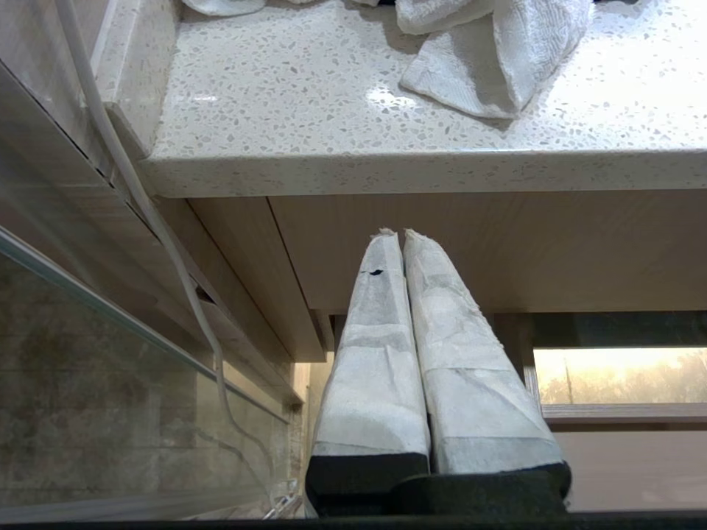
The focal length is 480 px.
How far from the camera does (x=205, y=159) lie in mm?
257

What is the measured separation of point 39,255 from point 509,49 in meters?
0.262

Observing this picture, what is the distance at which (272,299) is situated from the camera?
0.537m

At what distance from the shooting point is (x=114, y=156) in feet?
0.779

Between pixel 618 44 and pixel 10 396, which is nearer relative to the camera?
pixel 10 396

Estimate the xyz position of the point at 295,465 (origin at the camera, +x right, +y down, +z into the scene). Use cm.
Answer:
(-11.5, 39.9, 92.4)

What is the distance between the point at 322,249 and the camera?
420mm

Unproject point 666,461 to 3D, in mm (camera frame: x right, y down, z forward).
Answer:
(479, 301, 708)

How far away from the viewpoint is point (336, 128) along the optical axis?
0.858ft

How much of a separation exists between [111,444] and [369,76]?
0.922ft

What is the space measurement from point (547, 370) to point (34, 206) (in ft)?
2.567

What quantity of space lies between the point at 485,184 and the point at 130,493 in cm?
30.8

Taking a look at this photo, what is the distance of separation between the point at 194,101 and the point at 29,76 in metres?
0.093

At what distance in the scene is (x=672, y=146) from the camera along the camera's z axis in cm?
25.4

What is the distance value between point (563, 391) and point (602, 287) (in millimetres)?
348

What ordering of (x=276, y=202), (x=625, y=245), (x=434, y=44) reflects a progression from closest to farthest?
(x=434, y=44)
(x=276, y=202)
(x=625, y=245)

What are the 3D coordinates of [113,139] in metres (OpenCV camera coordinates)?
(-0.117, -0.061, 0.231)

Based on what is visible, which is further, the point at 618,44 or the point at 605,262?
the point at 605,262

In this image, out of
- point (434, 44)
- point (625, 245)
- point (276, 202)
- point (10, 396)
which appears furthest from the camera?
point (625, 245)

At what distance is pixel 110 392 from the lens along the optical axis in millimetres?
306

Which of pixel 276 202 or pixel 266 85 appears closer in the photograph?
pixel 266 85

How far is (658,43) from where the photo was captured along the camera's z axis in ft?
0.938

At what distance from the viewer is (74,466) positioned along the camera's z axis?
26.5 cm
